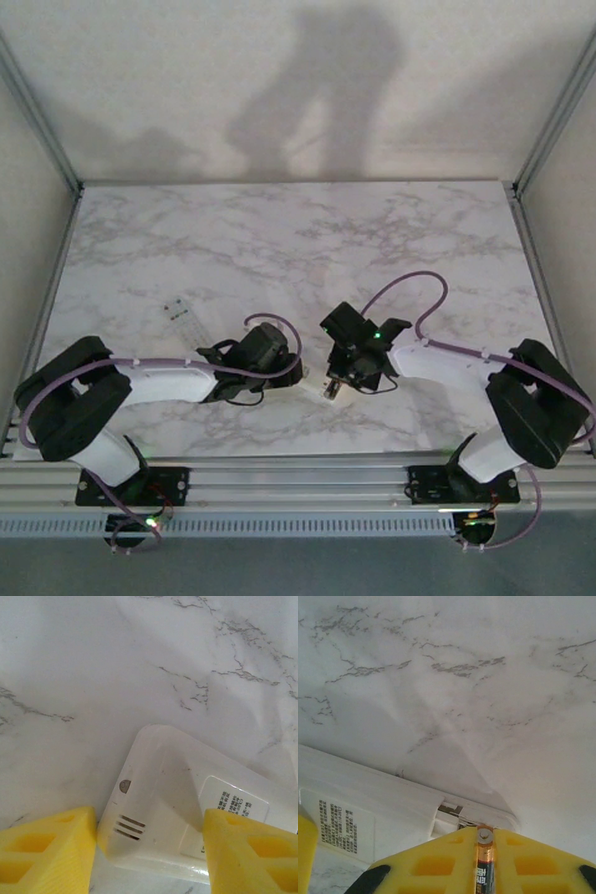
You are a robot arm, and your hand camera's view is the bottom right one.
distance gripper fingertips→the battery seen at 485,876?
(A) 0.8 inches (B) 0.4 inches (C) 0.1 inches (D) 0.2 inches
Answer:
(A) 0.8 inches
